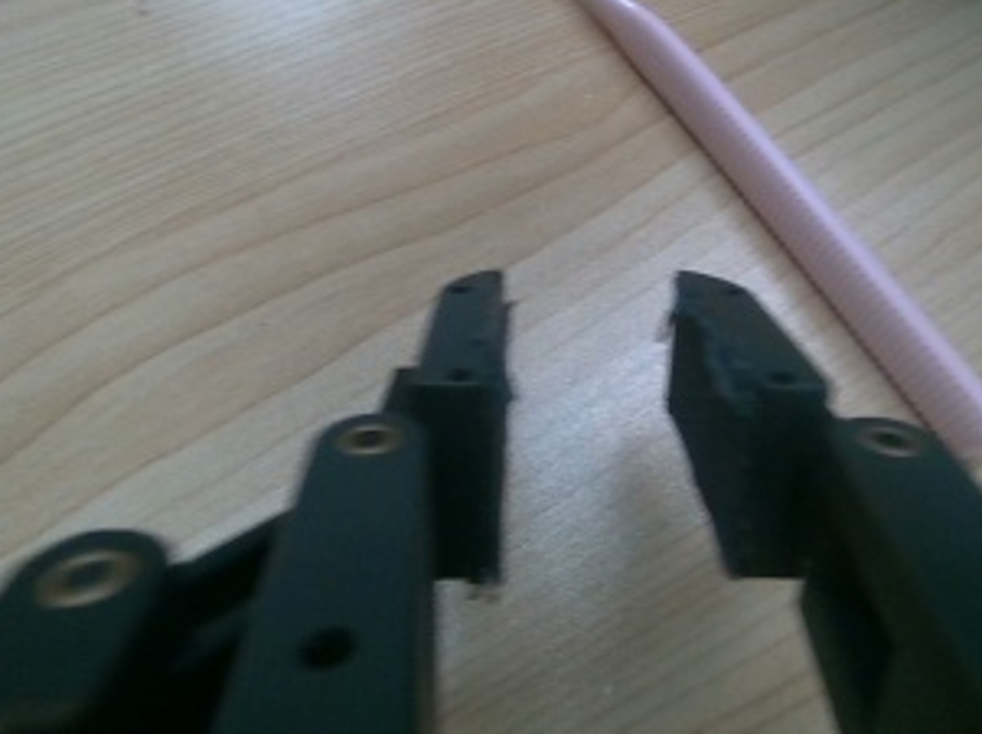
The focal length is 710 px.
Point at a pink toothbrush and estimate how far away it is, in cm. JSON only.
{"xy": [954, 399], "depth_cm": 12.7}
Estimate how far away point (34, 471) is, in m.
0.119
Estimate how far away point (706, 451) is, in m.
0.092
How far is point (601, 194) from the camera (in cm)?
15.0
